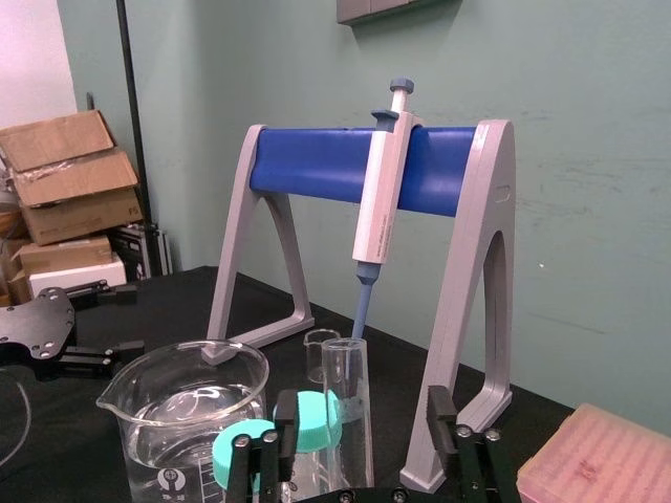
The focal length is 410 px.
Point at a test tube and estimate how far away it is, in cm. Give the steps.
Position in the image: (343, 355)
Edges: (327, 414), (369, 412)
Size in pixels = sqrt((369 - 327)^2 + (414 - 412)^2) = 42 px
Actual size: about 1.6 cm
Depth = focal length * actual size / size in pixels = 410 * 1.6 / 42 = 15.6 cm
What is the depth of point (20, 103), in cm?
211.1
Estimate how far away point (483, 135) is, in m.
0.29
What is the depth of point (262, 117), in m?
1.12
